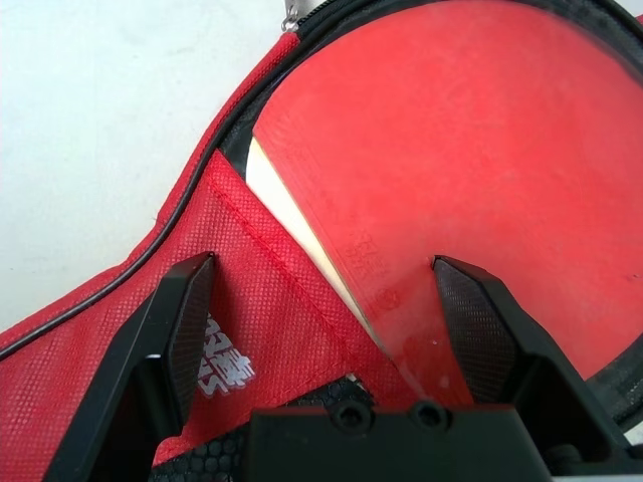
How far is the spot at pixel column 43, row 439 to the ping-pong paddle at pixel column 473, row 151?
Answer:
15.6 cm.
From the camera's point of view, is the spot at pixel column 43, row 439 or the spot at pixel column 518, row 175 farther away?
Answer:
The spot at pixel column 518, row 175.
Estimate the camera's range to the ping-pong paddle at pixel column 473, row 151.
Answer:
13.4 cm.
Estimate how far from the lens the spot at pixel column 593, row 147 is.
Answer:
13.4 cm.
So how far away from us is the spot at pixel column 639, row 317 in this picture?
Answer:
12.3 cm.
